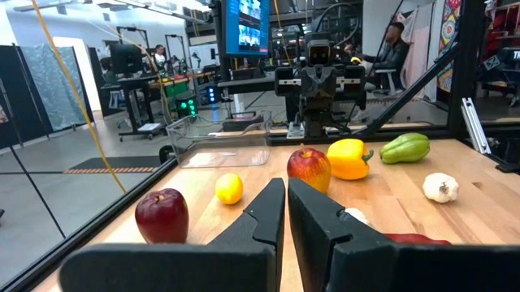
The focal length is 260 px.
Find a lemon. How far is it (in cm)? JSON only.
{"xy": [230, 186], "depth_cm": 46.5}
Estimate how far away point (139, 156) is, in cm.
352.9
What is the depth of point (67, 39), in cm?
499.6
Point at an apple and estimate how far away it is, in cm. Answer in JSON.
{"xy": [161, 210], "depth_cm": 34.4}
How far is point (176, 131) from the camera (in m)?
0.655
